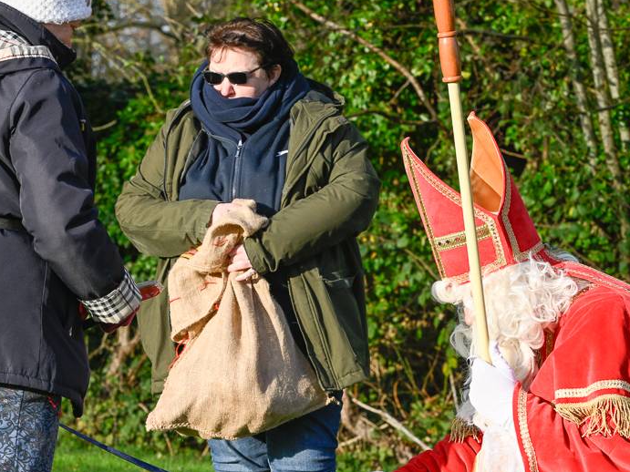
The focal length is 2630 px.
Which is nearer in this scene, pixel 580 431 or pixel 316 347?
pixel 580 431

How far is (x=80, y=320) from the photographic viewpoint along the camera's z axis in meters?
6.15

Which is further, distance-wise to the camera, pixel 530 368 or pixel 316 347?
pixel 316 347

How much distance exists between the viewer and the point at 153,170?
855 cm

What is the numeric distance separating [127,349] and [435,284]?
9.59m

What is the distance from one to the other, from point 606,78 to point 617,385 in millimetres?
8618

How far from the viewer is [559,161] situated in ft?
46.9

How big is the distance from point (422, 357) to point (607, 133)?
2075mm

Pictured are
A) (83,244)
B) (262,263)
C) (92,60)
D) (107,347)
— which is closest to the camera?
(83,244)

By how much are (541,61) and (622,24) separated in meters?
0.58

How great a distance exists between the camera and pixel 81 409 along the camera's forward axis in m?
6.01

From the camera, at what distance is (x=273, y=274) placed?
318 inches

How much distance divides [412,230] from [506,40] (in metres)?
1.18

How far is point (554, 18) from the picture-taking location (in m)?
14.5

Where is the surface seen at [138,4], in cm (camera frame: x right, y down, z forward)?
(-112, -147, 1668)

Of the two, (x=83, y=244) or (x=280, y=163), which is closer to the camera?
(x=83, y=244)

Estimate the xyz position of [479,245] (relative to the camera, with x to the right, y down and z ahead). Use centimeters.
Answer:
(42, 2, 677)

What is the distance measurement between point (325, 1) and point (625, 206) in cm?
222

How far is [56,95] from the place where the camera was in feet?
19.0

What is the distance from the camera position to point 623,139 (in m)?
14.6

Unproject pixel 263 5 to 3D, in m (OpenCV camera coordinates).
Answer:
(-0.30, -1.34, 15.28)

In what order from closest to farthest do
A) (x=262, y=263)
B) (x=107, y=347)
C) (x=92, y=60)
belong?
(x=262, y=263) < (x=107, y=347) < (x=92, y=60)

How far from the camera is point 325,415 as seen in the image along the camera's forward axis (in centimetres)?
823
